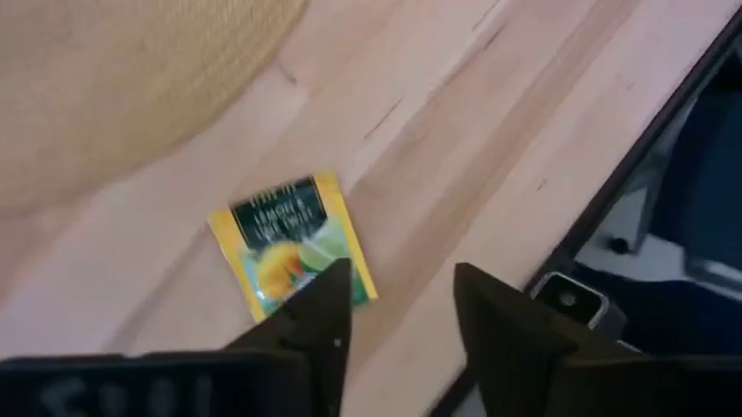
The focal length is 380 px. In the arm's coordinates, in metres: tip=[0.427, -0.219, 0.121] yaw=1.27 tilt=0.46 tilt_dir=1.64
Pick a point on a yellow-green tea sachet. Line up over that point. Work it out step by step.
Yellow-green tea sachet: pixel (290, 242)
Where the gripper would land: (315, 216)
Error right in the image ≈ -0.014 m
Error up in the image ≈ -0.013 m
Image right, in the arm's axes = (cos(yaw), sin(yaw)) = (cos(1.27), sin(1.27)) = (0.296, 0.955)
Image up, in the arm's axes = (-sin(yaw), cos(yaw)) = (-0.955, 0.296)
Move = error right · image right + error up · image up = -0.014 · (0.296, 0.955) + (-0.013) · (-0.955, 0.296) = (0.008, -0.017) m
Target = tip + move = (0.427, -0.219) + (0.008, -0.017) = (0.435, -0.236) m
Distance to move = √(0.008² + (-0.017)²) = 0.019 m
Lined up already (within 0.02 m)? 0.019 < 0.02, so yes
